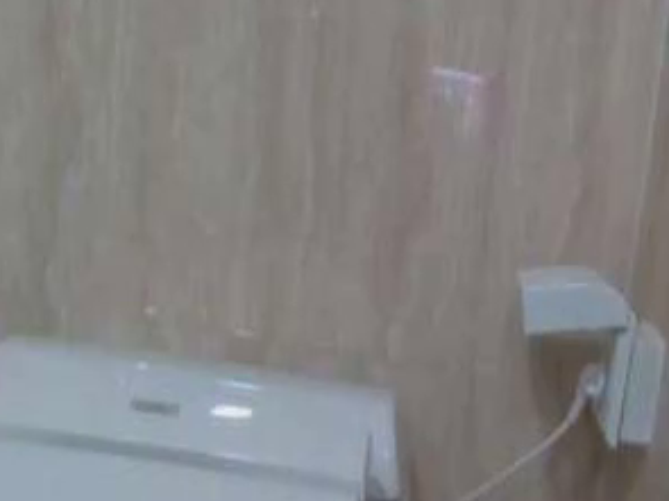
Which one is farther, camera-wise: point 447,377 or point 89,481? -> Point 447,377.
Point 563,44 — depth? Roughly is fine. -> 85cm.
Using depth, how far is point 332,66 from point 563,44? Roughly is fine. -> 27cm.
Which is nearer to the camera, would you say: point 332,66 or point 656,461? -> Point 656,461.
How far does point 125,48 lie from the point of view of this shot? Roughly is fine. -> 92cm.
